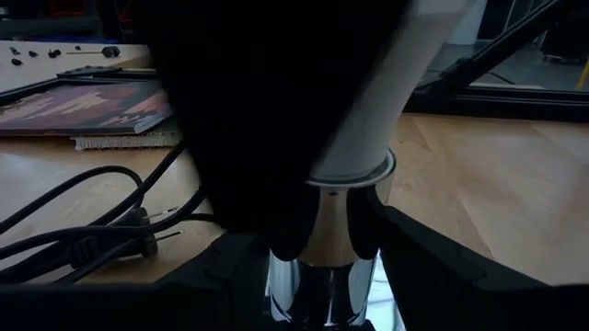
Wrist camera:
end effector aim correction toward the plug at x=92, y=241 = 11.0 cm to the left, 2.8 cm down
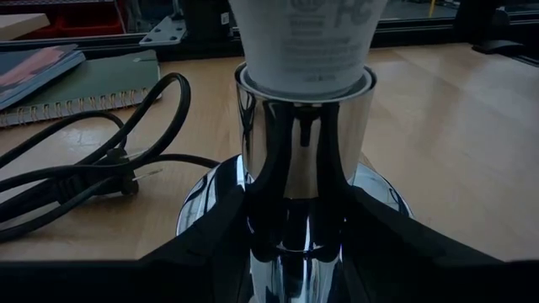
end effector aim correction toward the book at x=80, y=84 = 22.5 cm to the left, 2.4 cm up
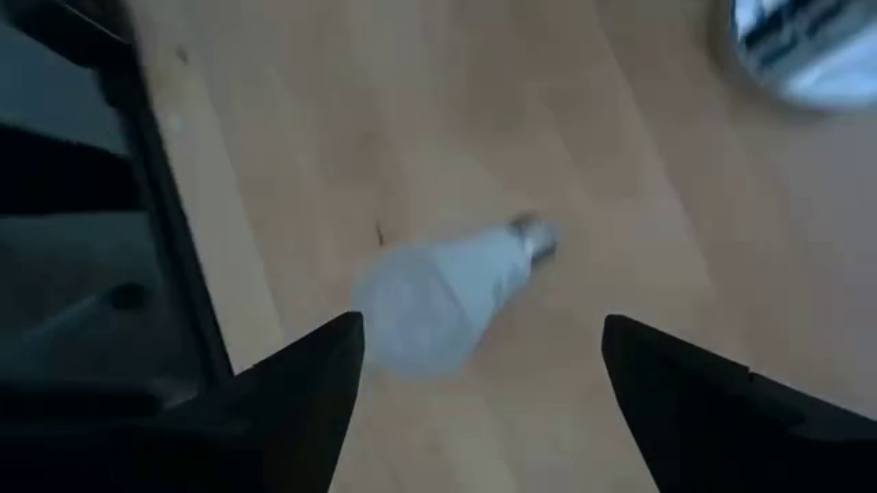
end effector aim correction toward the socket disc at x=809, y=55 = 16.7 cm to the right, 6.8 cm up
